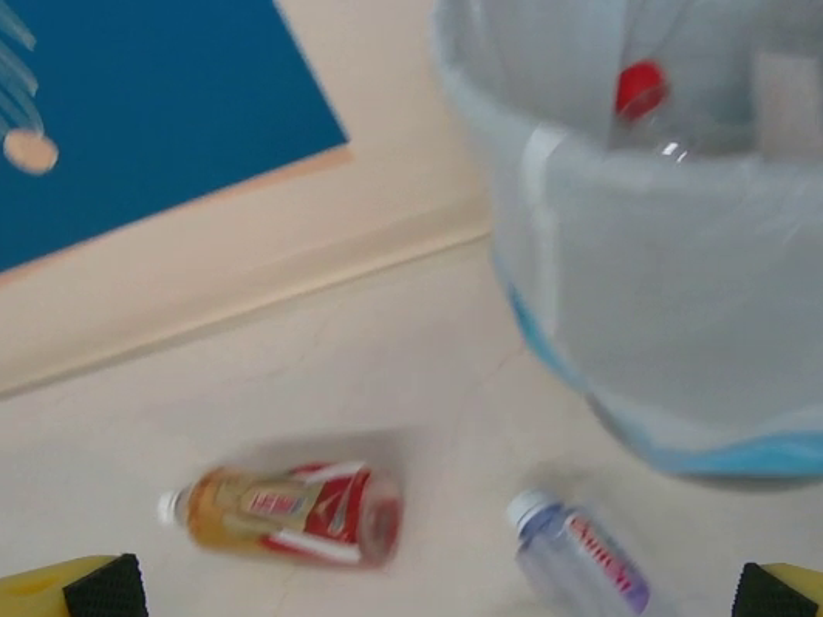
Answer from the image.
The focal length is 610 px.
If you removed whichever of the white-and-red labelled bottle at (325, 514) or the white cap at (528, 503) is further left in the image, which would remain? -> The white cap
In a photo editor, should I drag the white-and-red labelled bottle at (325, 514) left or right to bring it horizontally closer to the white cap at (528, 503)? -> Right
